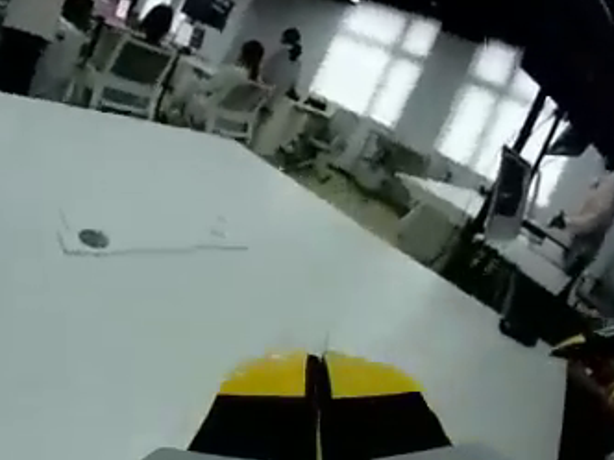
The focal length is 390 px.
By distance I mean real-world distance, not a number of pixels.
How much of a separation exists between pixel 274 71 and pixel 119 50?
1.83 metres

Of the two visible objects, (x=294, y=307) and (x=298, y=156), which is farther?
(x=298, y=156)

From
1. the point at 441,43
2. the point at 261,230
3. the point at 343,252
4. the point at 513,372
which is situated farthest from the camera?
the point at 441,43

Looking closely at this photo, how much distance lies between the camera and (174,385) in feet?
1.03

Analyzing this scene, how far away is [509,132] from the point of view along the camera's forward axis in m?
4.28

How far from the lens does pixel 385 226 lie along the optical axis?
403.4cm

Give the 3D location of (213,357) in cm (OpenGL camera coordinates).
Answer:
(-9.2, -12.9, -36.9)

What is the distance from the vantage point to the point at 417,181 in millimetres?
2397

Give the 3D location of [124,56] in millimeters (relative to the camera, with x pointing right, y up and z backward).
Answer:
(-1167, 1055, -2104)

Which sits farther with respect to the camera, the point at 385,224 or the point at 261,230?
the point at 385,224

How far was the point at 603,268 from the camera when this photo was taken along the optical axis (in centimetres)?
342.2

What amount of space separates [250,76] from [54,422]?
2958 millimetres

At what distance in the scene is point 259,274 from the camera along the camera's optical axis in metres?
0.56

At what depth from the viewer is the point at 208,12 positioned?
319.4 centimetres

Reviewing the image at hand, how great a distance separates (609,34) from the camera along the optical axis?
730 mm

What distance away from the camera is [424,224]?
3170 millimetres

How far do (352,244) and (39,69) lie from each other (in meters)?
2.50

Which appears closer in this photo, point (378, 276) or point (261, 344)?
point (261, 344)

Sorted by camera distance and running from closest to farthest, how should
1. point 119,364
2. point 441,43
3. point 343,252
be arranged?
point 119,364 < point 343,252 < point 441,43

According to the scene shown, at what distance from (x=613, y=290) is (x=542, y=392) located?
3953 mm

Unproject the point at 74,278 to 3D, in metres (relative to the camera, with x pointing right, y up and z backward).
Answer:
(-0.246, -0.059, -0.365)

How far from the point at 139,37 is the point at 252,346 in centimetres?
237.6

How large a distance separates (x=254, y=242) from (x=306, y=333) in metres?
0.22
